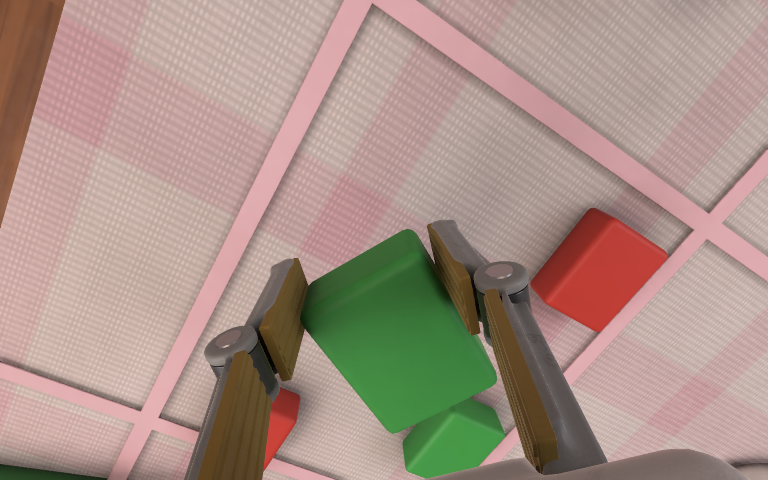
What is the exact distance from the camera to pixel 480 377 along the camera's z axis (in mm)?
175

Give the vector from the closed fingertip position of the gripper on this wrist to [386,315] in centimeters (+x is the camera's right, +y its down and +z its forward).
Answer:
(0.7, 1.4, -1.1)

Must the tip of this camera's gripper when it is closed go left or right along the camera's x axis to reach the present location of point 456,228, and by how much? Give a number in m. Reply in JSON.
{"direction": "right", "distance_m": 0.038}

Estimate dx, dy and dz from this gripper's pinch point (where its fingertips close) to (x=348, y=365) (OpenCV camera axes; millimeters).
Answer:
(-9, 37, -3)

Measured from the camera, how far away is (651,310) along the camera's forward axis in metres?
0.343

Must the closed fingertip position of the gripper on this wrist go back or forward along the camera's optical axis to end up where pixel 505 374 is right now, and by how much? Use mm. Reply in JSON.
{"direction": "back", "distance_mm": 74}

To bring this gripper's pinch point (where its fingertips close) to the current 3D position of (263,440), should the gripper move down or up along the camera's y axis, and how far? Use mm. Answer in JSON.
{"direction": "down", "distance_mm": 40}

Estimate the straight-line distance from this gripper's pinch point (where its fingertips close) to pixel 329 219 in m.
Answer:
0.130

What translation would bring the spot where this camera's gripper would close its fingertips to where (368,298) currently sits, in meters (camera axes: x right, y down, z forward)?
(0.000, 0.006, -0.015)

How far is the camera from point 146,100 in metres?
0.254

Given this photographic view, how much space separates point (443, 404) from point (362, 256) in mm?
78

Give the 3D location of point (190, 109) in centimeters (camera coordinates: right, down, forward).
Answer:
(-12.9, -8.7, 25.8)

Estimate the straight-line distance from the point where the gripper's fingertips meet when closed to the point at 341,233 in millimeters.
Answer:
131

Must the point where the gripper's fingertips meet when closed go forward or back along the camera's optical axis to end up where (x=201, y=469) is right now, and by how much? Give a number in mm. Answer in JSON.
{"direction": "back", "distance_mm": 89}

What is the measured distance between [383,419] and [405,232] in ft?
0.289

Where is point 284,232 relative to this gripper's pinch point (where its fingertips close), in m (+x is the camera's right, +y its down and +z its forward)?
(-0.069, -0.023, 0.123)

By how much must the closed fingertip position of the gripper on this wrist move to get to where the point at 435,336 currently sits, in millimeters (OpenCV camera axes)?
(28, 24, -6)

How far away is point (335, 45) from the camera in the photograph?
24.6 cm

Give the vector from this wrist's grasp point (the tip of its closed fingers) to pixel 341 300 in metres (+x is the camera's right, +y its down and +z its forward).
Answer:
(-0.011, 0.007, -0.014)

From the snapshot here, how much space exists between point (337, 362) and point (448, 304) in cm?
5.4
